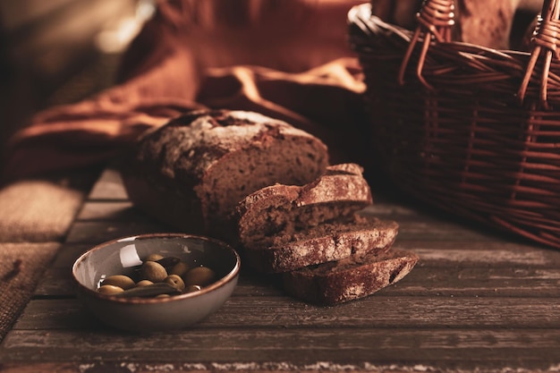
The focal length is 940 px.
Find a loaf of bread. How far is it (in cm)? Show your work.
Pixel: (216, 165)
Endpoints: (125, 187), (324, 144)
Size in pixels = √((324 - 125)² + (187 - 144)²) = 204 px
Real size ≈ 18.2 cm
Distance from the camera = focal length · real size / size in pixels = 940 · 18.2 / 204 = 83.9 cm
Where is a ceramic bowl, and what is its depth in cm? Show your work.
Pixel: (153, 305)
Endpoints: (78, 287), (237, 275)
Size in pixels = √((237 - 78)² + (287 - 275)²) = 159 px
Real size ≈ 11.5 cm
Distance from the camera = focal length · real size / size in pixels = 940 · 11.5 / 159 = 68.0 cm
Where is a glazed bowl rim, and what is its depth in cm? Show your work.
Pixel: (157, 300)
Endpoints: (72, 274), (240, 267)
Size in pixels = √((240 - 72)² + (274 - 267)²) = 168 px
Real size ≈ 11.8 cm
Distance from the camera = focal length · real size / size in pixels = 940 · 11.8 / 168 = 66.0 cm
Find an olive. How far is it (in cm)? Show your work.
Pixel: (119, 281)
Endpoints: (103, 280), (135, 283)
Size in pixels = √((135 - 103)² + (283 - 280)²) = 32 px
Real size ≈ 2.4 cm
Distance from the camera = focal length · real size / size in pixels = 940 · 2.4 / 32 = 70.5 cm
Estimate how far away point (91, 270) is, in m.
0.699
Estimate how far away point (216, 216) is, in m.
0.822
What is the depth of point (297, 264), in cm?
72.4
